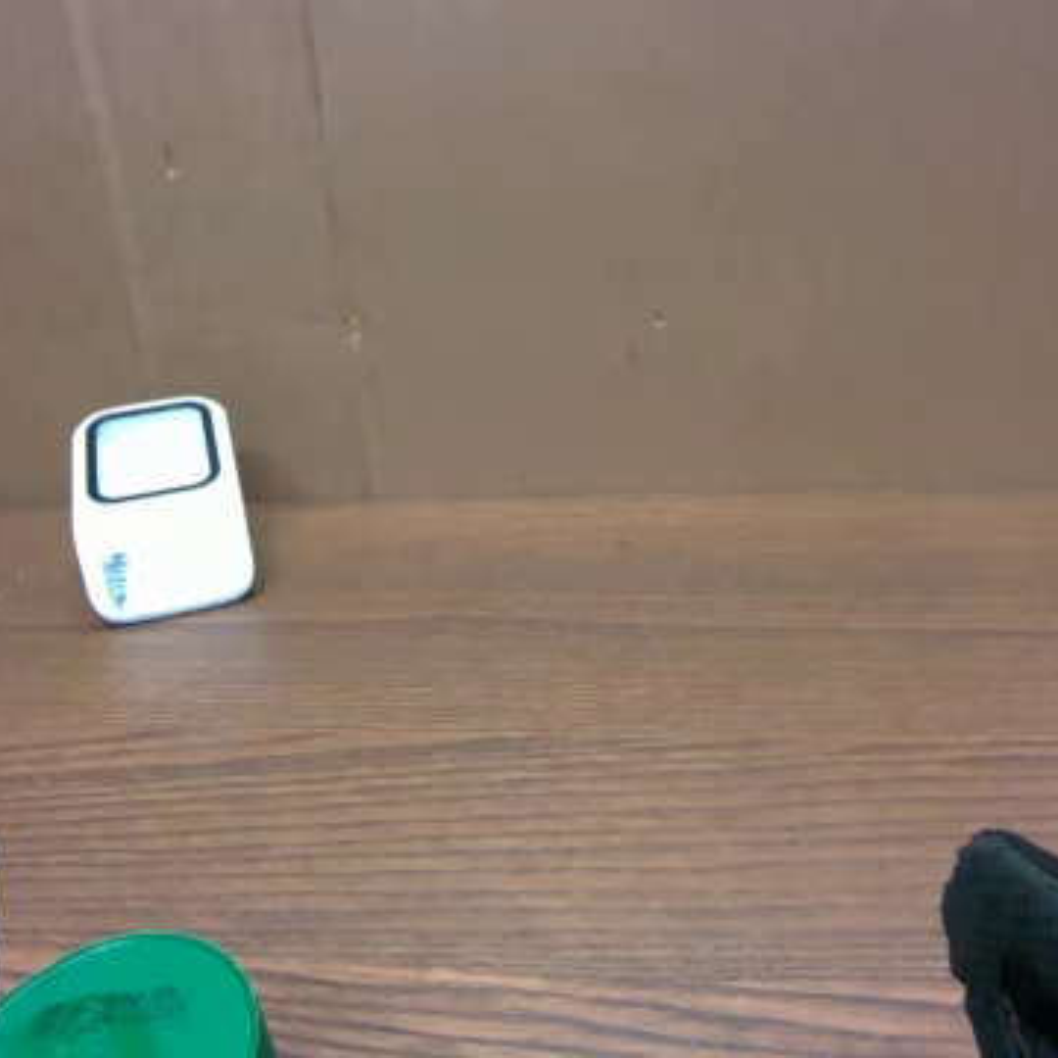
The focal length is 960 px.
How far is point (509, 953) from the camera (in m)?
0.31
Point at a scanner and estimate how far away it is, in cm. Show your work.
Pixel: (163, 509)
Edge pixels: (70, 524), (241, 496)
Span in the image = √((241 - 70)² + (524 - 496)²) = 173 px
Real span ≈ 9.0 cm
Distance from the camera = focal length · real span / span in the image = 960 · 9.0 / 173 = 49.9 cm
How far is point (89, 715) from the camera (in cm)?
45.0
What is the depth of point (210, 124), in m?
0.56
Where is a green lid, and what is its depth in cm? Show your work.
Pixel: (121, 1000)
Edge pixels: (7, 994), (257, 994)
Span in the image = 257 - 7 = 250 px
Real span ≈ 5.7 cm
Distance from the camera = focal length · real span / span in the image = 960 · 5.7 / 250 = 21.9 cm
